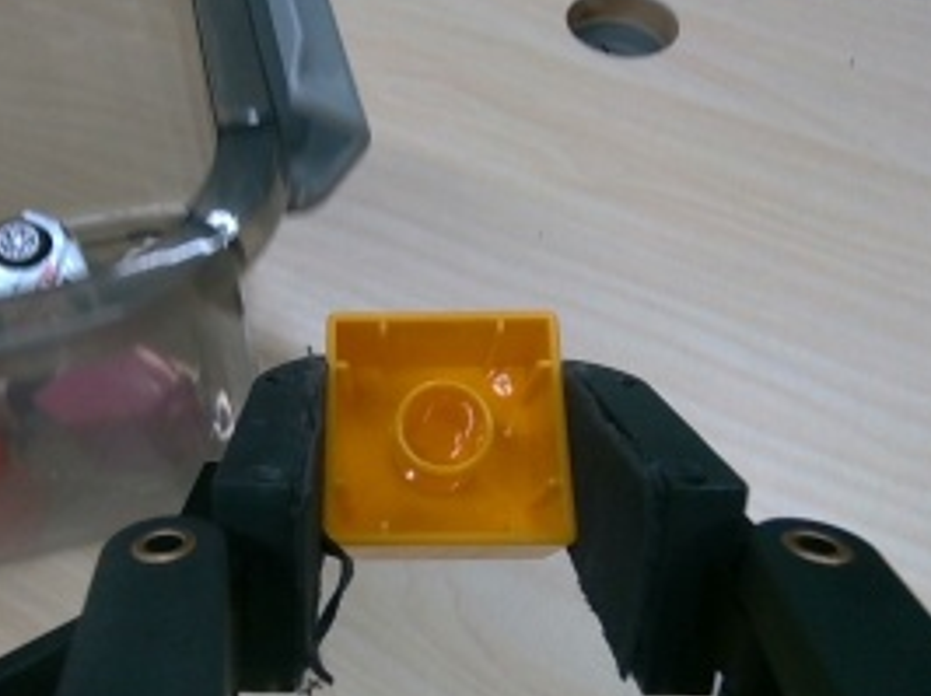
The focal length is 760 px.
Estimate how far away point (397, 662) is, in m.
0.205
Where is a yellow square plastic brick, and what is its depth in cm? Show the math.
Location: (446, 431)
Edges: (449, 316), (449, 554)
Apparent size = 554 - 316 = 238 px
Real size ≈ 3.3 cm
Distance = focal length × real size / apparent size = 760 × 3.3 / 238 = 10.5 cm
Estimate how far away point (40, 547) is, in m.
0.218
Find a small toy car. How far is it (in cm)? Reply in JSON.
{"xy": [36, 257], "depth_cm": 21.9}
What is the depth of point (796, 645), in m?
0.059
